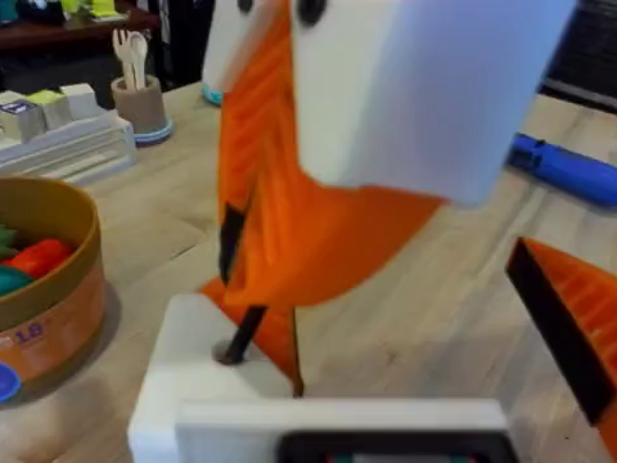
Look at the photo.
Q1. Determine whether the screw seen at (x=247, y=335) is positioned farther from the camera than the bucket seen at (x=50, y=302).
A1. nope

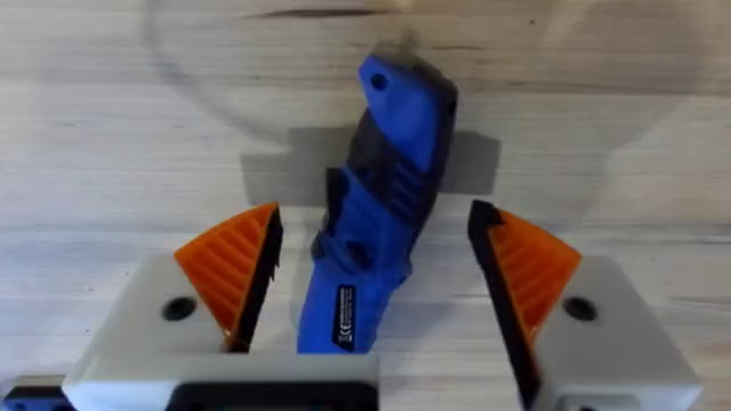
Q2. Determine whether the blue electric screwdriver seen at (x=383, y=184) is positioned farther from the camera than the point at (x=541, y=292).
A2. yep

